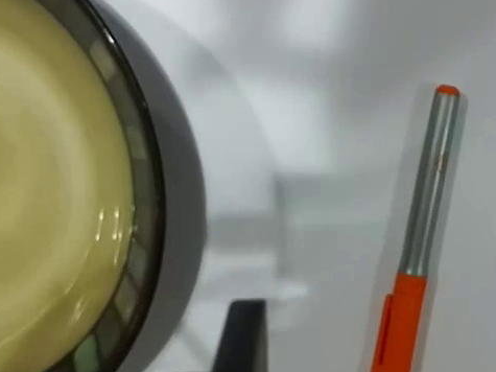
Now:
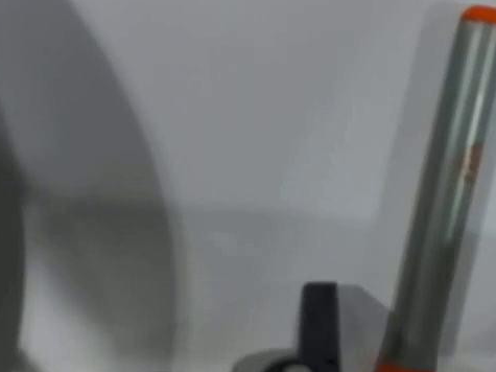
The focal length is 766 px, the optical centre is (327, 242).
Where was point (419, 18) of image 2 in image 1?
[413, 90]
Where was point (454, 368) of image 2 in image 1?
[438, 280]
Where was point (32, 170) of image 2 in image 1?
[211, 172]
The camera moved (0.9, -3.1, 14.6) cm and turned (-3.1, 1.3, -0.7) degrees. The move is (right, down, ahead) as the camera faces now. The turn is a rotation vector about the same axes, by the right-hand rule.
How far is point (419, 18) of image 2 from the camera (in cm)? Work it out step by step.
Match in image 1: (413, 90)
Lens distortion: small
Without the rotation = (413, 90) rotated by (3.1, -1.3, 0.7) degrees = (399, 48)
Disparity in y = 48 - 18 = 30 px
Pixels from centre = 48 - 242 = -194 px
Depth = (focal length * move down - pixels from centre * move ahead) / disparity = (766 * (-3.1) - (-194) * 14.6) / 30 = (-2374.6 - (-2832.4)) / 30 = 457.8 / 30 = 15.3 cm
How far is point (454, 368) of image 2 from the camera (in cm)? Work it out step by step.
Match in image 1: (438, 280)
Lens distortion: small
Without the rotation = (438, 280) rotated by (3.1, -1.3, 0.7) degrees = (420, 240)
Disparity in y = 240 - 368 = -128 px
Pixels from centre = 240 - 242 = -2 px
Depth = (focal length * move down - pixels from centre * move ahead) / disparity = (766 * (-3.1) - (-2) * 14.6) / (-128) = (-2374.6 - (-29.2)) / (-128) = -2345.4 / (-128) = 18.3 cm
